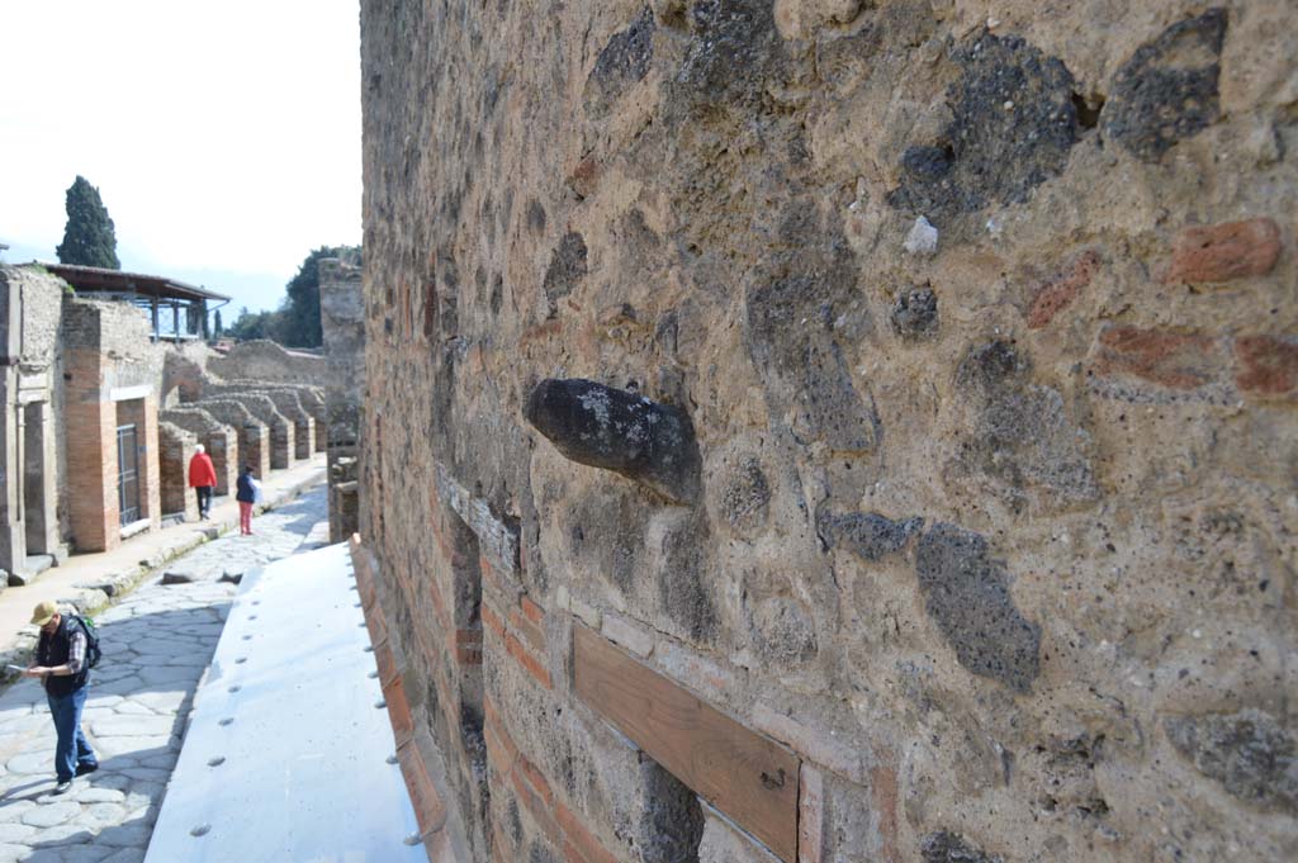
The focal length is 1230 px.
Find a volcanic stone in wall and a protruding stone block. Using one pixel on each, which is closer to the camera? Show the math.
Volcanic stone in wall: at (993, 131), depth ≈ 117.8 cm
Protruding stone block: at (619, 434), depth ≈ 149.3 cm
Depths: 117.8 < 149.3
Closer: volcanic stone in wall
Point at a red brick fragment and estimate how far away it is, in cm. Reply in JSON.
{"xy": [1225, 251], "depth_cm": 106.1}
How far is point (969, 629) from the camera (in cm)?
120.1
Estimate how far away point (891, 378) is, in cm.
125.9
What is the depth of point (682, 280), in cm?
150.6
